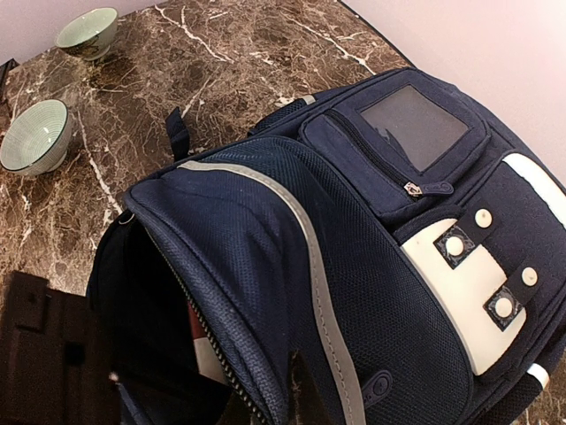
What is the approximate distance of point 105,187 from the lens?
322 mm

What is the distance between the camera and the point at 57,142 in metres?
0.280

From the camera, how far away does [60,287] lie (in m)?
0.271

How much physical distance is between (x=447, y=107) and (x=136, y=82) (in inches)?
16.30

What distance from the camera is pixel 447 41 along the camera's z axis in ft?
1.231

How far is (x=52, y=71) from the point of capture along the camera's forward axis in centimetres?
41.5

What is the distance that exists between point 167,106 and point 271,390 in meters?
0.384

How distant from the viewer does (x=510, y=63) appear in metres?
0.293

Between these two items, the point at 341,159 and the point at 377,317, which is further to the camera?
the point at 341,159

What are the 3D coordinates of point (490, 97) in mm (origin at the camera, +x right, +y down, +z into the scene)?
(322, -172, 352)

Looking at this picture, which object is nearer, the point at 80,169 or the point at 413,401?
the point at 413,401

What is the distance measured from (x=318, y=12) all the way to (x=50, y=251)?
587mm

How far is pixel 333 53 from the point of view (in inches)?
17.06

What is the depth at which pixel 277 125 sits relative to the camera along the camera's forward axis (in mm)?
253

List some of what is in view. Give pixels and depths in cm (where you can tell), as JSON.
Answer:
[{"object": "student bag", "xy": [355, 266], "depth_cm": 19.1}, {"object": "window pocket", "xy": [414, 125]}]

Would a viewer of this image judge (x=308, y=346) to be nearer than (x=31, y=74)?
Yes

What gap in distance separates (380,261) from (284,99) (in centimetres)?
27.1

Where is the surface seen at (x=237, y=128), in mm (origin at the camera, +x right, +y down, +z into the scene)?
(-46, -103, 360)
